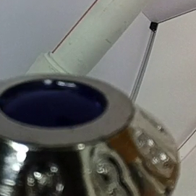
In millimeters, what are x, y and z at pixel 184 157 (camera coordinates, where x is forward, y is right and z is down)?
(489, 183, 125)

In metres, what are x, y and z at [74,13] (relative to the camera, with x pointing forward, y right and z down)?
(0.657, -0.063, -0.235)

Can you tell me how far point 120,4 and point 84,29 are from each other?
0.024 metres

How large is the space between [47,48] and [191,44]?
39.2 cm

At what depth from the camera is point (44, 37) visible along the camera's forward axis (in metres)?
0.598

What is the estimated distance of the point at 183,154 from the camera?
49.4 cm

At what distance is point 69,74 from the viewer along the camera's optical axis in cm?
13.9

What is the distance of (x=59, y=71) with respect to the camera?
5.35 inches

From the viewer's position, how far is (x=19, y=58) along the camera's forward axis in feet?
1.822

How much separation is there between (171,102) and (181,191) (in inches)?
9.02

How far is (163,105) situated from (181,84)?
69mm

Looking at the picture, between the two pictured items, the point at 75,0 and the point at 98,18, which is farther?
the point at 75,0

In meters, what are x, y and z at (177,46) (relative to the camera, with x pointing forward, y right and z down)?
(0.686, 0.235, -0.142)

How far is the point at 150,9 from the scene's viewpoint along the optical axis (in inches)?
31.57

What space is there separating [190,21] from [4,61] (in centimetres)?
54.4

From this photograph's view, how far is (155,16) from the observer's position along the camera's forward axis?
81.9 centimetres

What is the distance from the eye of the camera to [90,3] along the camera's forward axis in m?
0.694

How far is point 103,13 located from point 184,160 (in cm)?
43.6

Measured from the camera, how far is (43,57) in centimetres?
13.7
